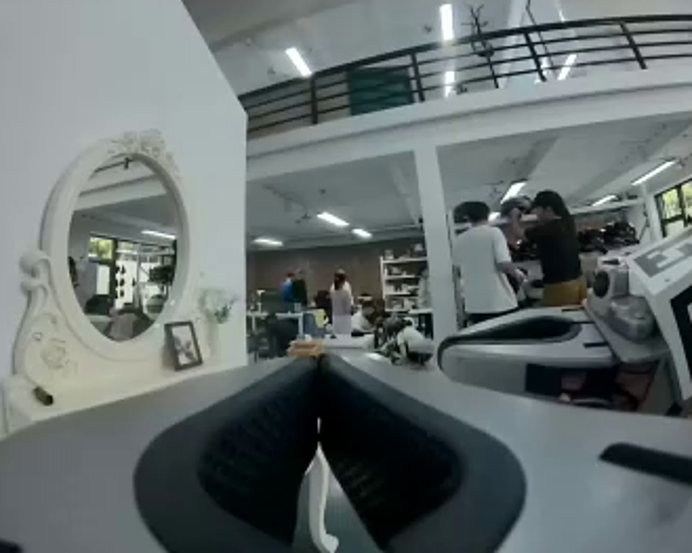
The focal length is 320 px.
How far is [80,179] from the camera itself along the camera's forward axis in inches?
26.02

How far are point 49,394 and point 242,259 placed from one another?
41.09 inches

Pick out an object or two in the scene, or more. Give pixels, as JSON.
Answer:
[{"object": "oval vanity mirror", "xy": [127, 259]}]

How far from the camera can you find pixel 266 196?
4539 millimetres

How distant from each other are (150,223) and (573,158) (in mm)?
4473

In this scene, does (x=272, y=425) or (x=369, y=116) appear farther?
(x=369, y=116)

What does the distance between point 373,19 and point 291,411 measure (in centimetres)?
512.4

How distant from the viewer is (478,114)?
9.580 feet

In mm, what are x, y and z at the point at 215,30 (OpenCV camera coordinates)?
(-1910, -3564, 3524)

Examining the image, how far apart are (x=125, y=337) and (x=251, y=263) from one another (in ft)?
16.652

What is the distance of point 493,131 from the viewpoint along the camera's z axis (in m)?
2.895

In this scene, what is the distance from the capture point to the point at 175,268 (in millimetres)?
1111

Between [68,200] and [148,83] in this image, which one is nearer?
[68,200]

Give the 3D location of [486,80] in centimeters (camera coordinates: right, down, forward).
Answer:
(173.0, -222.1, 314.6)

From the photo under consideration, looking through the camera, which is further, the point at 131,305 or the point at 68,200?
the point at 131,305

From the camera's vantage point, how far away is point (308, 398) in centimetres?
10.9

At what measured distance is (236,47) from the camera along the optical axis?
3787mm

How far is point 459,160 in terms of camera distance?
3.526 metres
